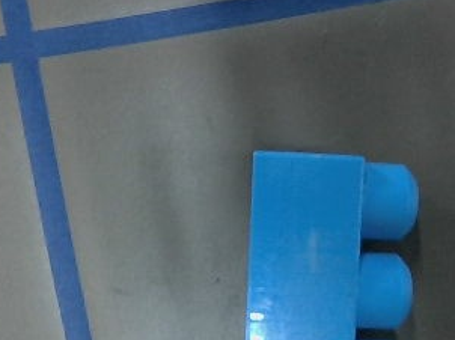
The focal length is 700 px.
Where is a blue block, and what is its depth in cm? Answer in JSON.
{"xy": [315, 289], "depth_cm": 22.7}
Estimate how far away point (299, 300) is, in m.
0.227
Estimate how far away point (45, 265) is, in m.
0.256
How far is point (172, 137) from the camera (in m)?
0.252
